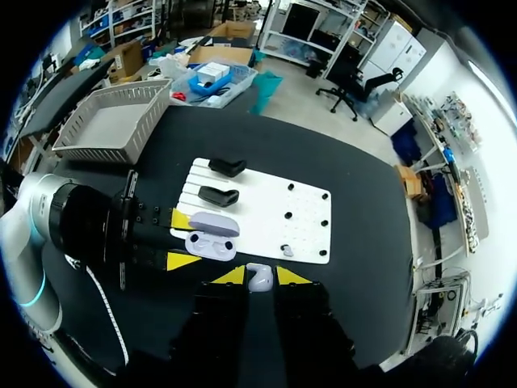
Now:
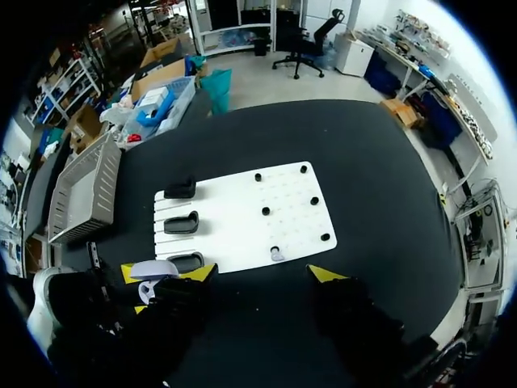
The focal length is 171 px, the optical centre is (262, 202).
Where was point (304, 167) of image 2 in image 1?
[325, 195]
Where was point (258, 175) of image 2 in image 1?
[291, 185]
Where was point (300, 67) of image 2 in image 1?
[340, 104]
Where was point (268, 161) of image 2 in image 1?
[301, 177]
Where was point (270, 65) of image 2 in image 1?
[314, 90]
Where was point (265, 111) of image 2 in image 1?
[310, 136]
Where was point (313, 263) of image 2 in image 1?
[307, 269]
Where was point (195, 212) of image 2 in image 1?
[236, 192]
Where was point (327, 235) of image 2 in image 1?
[325, 252]
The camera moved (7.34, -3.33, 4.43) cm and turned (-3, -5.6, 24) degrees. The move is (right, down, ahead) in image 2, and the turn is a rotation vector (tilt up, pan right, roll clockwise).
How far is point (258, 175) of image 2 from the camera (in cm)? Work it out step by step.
Match in image 1: (291, 185)
Lens distortion: small
Corrected for the turn = (291, 185) rotated by (3, 5.6, -24) degrees = (297, 162)
Shift in x = 297 - 258 = 39 px
Pixels from centre = 297 - 262 = 35 px
Depth = (focal length * move right - pixels from centre * move ahead) / shift = (171 * 7.34 - 35 * 4.43) / 39 = (1255.14 - 155.05) / 39 = 1100.09 / 39 = 28.2 cm
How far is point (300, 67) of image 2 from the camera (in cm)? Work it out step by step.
Match in image 1: (340, 104)
Lens distortion: too large to triangulate
Depth by eye ~ 179.7 cm
